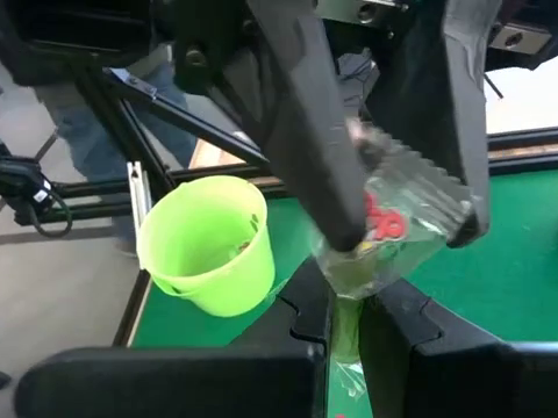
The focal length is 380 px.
Operator: What distance is the spot at (385, 341) from the camera at? [millimetres] A rough figure will do.
Robot: About 70 millimeters
Operator: Relative to the spot at (274, 153), how far back does the spot at (61, 229) sit? [millimetres] A rough figure will do.
Robot: About 575 millimeters
Operator: The spot at (412, 220) is less than 100 millimeters from camera, true? Return a boolean.
Robot: True
Operator: Could you work out the distance between the spot at (412, 220) and the spot at (204, 324)? [millimetres] A rough figure will do.
Robot: About 436 millimeters
Operator: Give me the range from the camera to the spot at (534, 224). [millimetres] A rough figure will do.
Robot: About 447 millimeters
Operator: For the spot at (477, 331) and the spot at (204, 324), whose distance to the camera is larger?
Robot: The spot at (204, 324)
